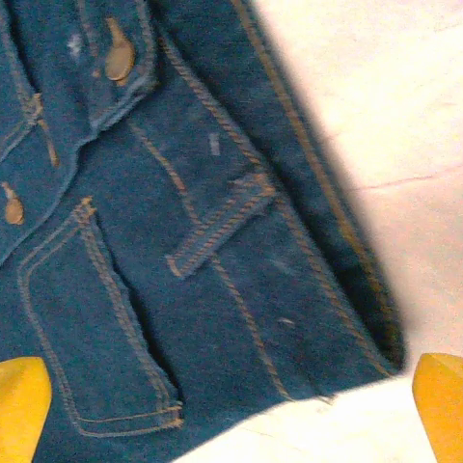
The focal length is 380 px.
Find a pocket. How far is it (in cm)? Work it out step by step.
Position in the image: (116, 393)
Edges: (47, 237), (136, 433)
Span in the image = sqrt((136 - 47)^2 + (433 - 237)^2) = 215 px
Real span: about 12.9 cm
Depth = focal length * real span / span in the image = 380 * 12.9 / 215 = 22.8 cm
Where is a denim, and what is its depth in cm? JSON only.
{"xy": [188, 275], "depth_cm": 16.8}
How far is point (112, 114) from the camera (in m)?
0.162
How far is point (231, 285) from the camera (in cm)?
15.1
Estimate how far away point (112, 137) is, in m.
0.178
